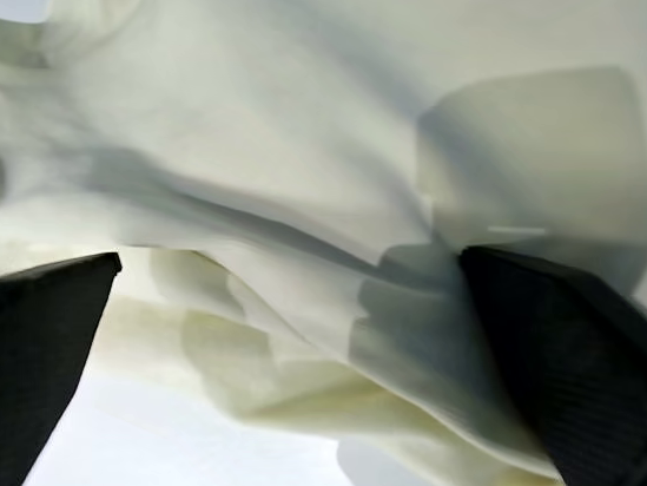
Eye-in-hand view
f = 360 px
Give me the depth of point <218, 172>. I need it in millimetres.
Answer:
107 mm
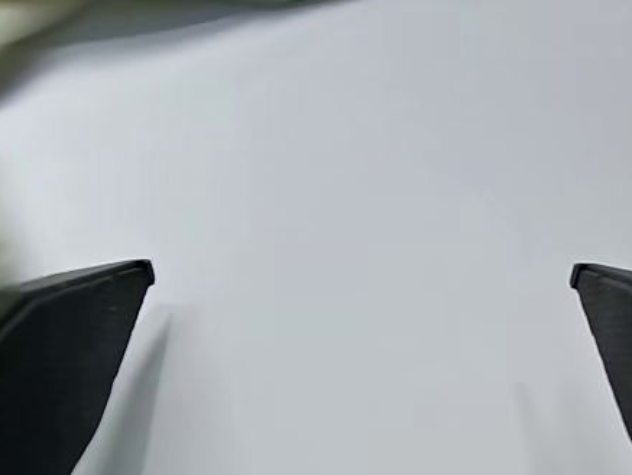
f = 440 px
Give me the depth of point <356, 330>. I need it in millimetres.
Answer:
130 mm
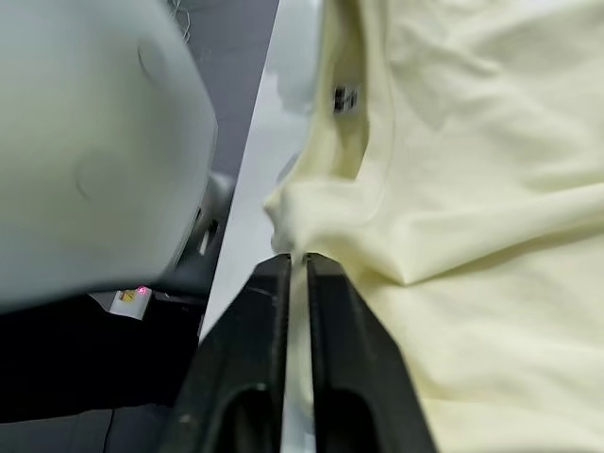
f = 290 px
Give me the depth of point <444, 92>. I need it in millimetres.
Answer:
158 mm
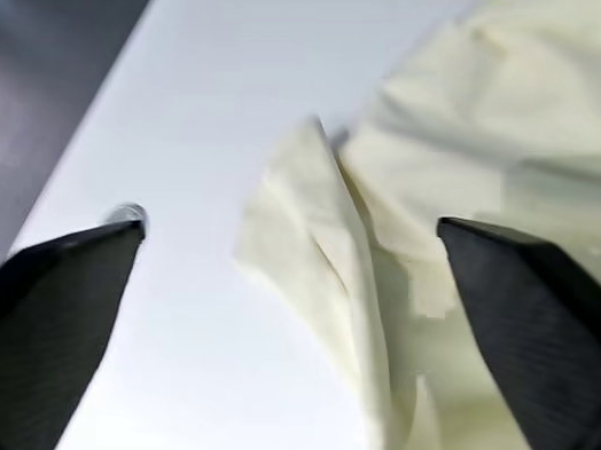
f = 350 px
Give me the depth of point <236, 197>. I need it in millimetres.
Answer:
261 mm
